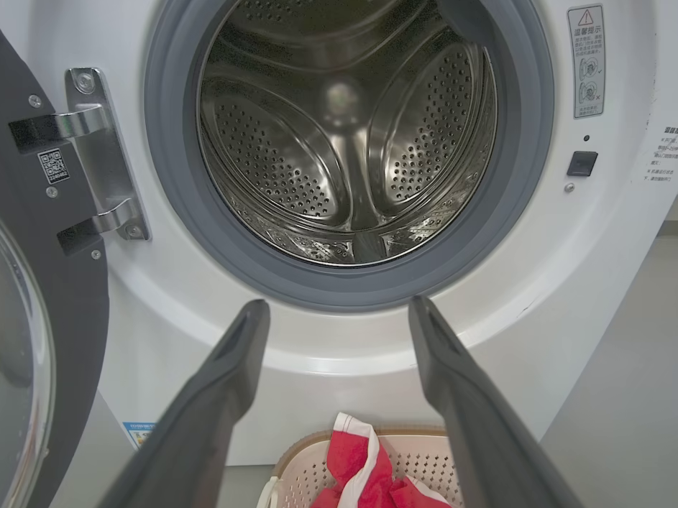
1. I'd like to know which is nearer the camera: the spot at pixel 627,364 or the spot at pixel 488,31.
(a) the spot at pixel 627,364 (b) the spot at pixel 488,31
(b) the spot at pixel 488,31
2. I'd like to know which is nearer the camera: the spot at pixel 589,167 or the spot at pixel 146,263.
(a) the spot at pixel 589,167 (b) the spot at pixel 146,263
(a) the spot at pixel 589,167
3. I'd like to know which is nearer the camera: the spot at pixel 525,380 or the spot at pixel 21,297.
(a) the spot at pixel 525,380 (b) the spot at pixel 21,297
(b) the spot at pixel 21,297
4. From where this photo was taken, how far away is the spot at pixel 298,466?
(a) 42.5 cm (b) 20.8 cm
(a) 42.5 cm
